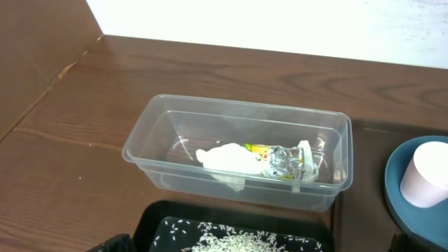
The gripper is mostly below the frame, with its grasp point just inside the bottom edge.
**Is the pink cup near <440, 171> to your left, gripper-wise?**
No

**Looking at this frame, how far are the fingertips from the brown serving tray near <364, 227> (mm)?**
Roughly 353 mm.

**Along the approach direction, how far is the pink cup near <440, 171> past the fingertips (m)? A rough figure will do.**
I'd say 0.26 m.

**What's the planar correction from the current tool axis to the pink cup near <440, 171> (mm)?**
Aligning the claw with the pink cup near <440, 171> in the gripper's own frame takes 252 mm right and 120 mm down.

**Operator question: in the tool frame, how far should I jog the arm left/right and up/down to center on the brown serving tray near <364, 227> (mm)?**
The gripper should go 153 mm right and 207 mm down.

